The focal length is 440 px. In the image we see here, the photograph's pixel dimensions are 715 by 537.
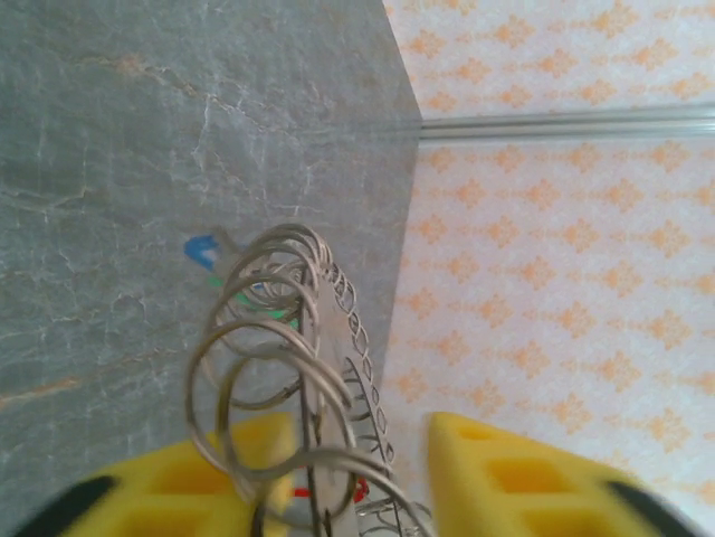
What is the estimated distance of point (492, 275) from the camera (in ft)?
2.476

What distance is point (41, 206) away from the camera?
0.200m

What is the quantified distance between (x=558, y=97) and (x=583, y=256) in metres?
0.268

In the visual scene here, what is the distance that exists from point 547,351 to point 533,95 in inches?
16.74

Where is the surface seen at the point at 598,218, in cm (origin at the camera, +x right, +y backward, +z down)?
(40.6, -72.0, -8.4)

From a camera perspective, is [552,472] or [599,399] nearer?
[552,472]

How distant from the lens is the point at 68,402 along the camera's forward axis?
0.718 feet

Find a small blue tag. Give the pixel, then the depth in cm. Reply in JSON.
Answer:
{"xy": [201, 248], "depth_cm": 29.9}

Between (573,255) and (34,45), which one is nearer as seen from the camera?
(34,45)

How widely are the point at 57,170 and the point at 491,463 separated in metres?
0.223

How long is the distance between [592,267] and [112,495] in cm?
76.8

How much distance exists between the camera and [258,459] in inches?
2.77

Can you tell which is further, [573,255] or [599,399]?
[573,255]

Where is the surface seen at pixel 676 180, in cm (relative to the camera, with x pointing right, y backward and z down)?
(51.6, -69.3, -14.1)

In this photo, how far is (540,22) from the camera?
594 mm

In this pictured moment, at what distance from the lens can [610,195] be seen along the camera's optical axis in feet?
2.373

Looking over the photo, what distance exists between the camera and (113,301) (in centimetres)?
23.8

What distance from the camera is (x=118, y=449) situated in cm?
24.9
